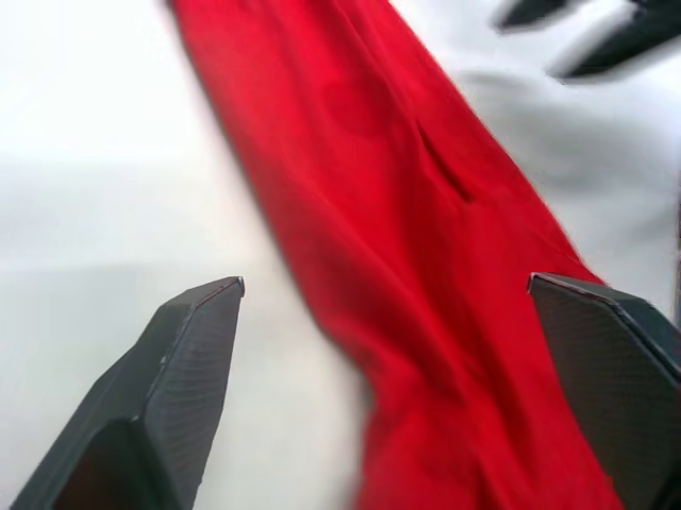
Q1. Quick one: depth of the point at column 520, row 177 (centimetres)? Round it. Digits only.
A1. 21

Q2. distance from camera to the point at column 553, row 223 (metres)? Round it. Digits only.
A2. 0.20

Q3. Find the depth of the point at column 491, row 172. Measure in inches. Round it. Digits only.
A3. 8

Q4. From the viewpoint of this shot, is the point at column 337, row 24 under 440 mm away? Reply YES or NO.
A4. YES

